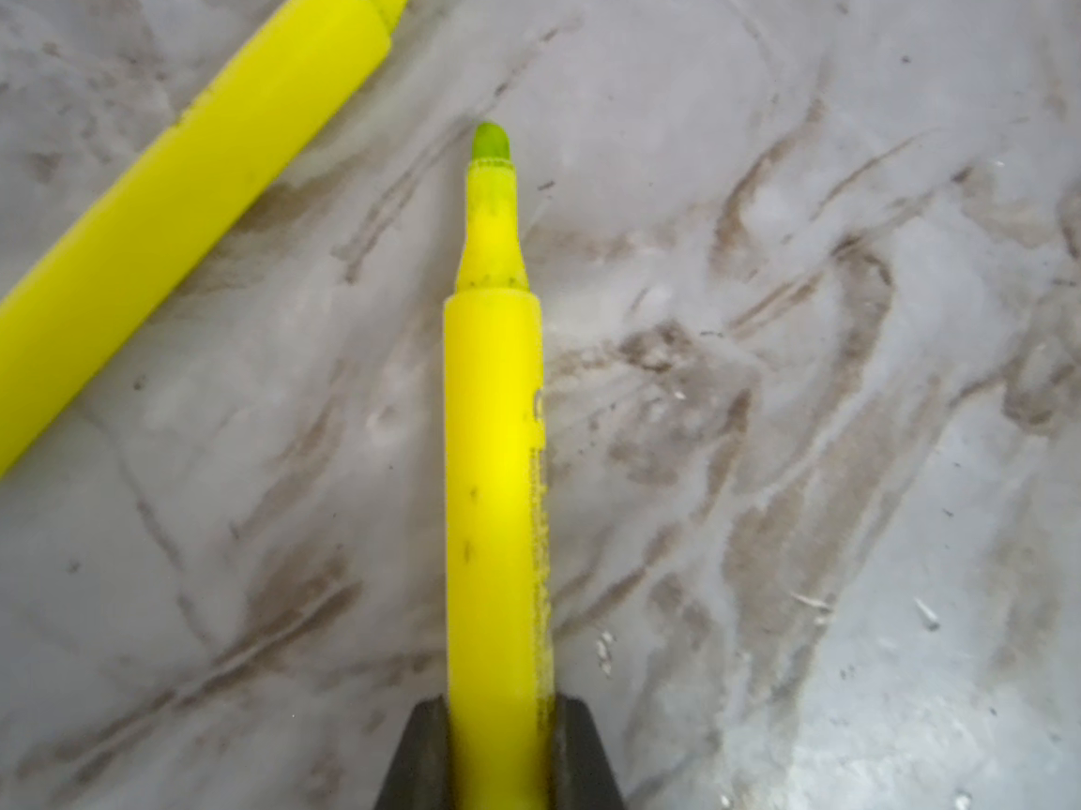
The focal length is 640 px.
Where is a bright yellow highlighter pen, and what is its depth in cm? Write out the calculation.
Position in the image: (498, 622)
Edges: (447, 520), (545, 520)
Span in the image = 545 − 447 = 98 px
True span ≈ 1.4 cm
Distance = focal length × true span / span in the image = 640 × 1.4 / 98 = 9.1 cm
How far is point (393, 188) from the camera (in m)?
0.107
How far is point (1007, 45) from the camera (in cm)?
10.8
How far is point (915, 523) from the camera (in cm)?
10.1
